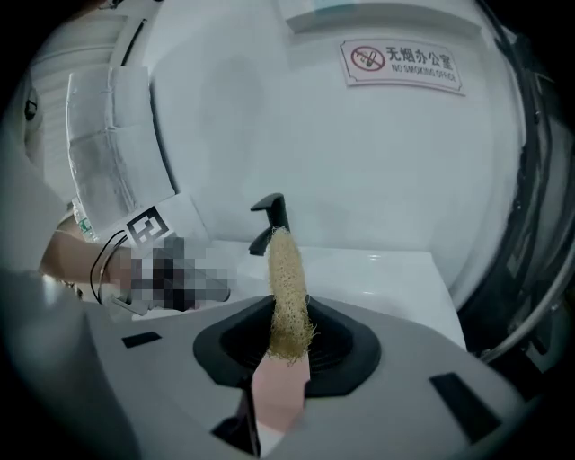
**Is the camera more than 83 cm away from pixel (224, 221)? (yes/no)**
no

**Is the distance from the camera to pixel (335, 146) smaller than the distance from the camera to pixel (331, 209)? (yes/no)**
yes

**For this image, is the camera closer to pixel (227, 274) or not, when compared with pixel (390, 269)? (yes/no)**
no

